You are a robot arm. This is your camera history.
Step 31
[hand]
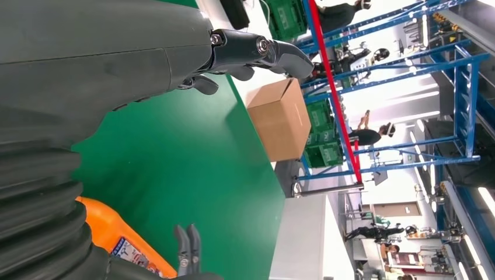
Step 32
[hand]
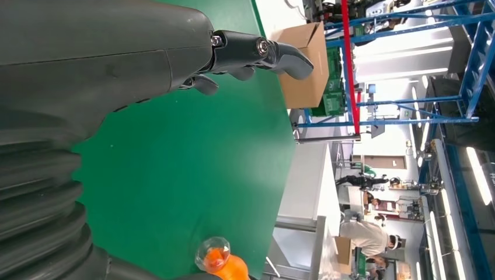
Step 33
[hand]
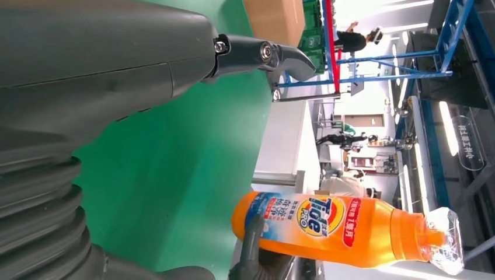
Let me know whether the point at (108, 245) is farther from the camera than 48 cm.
nope
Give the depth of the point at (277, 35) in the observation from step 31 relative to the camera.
231 cm
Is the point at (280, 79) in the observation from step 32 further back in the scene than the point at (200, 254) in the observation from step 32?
yep
